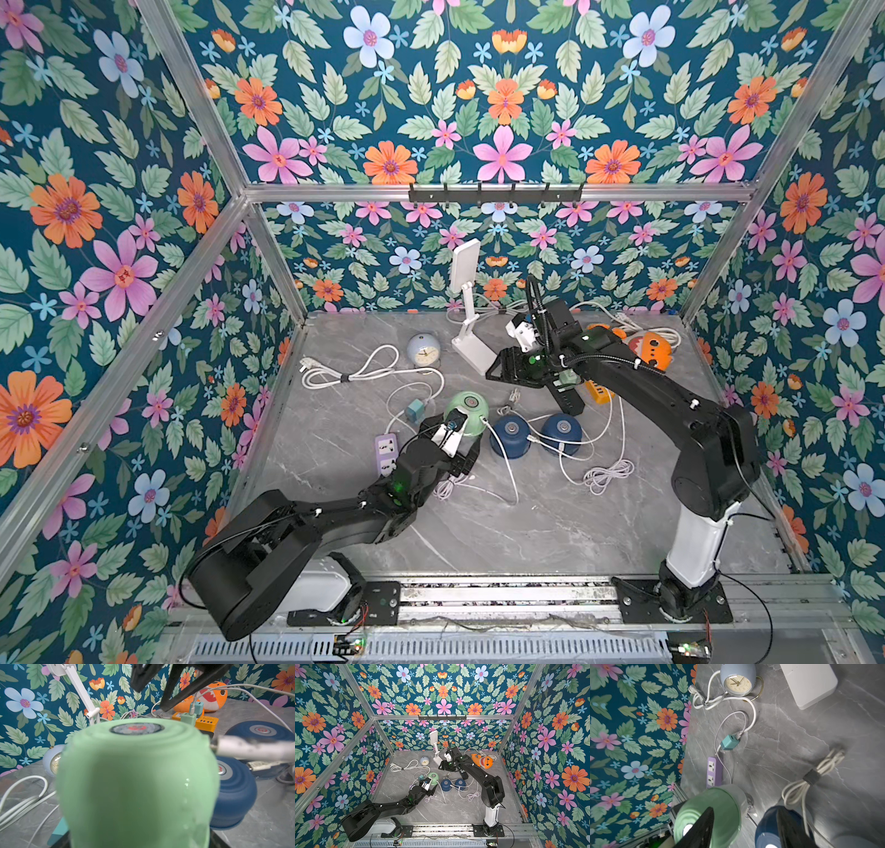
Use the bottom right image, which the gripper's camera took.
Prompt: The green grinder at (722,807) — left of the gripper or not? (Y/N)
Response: Y

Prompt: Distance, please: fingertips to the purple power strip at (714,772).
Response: around 285 mm

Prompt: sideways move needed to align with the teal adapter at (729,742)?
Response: 39 mm to the left

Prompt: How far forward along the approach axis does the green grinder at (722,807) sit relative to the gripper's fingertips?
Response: around 42 mm

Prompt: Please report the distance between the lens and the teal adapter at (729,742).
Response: around 306 mm

